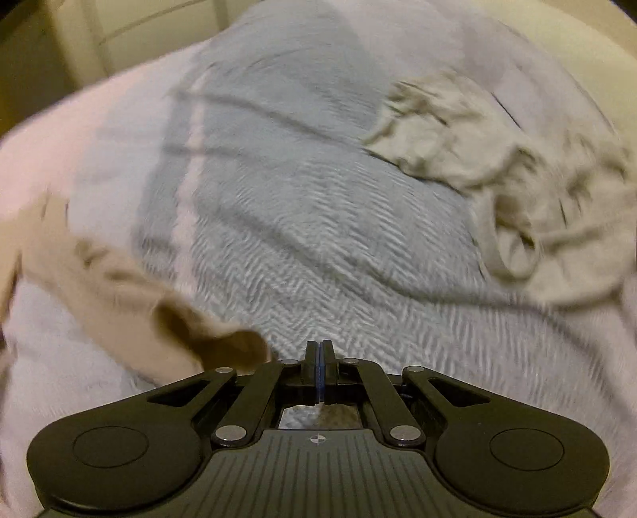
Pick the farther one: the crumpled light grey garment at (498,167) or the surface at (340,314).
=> crumpled light grey garment at (498,167)
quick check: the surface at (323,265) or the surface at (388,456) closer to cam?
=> surface at (388,456)
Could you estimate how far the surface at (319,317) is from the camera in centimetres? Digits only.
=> 21.3
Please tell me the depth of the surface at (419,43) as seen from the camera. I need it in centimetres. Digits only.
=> 31.9
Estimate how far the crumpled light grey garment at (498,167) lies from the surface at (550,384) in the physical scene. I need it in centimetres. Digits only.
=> 22.0
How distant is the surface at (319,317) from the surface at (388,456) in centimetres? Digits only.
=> 16.6
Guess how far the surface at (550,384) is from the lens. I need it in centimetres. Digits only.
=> 14.0
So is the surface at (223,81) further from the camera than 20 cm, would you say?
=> yes
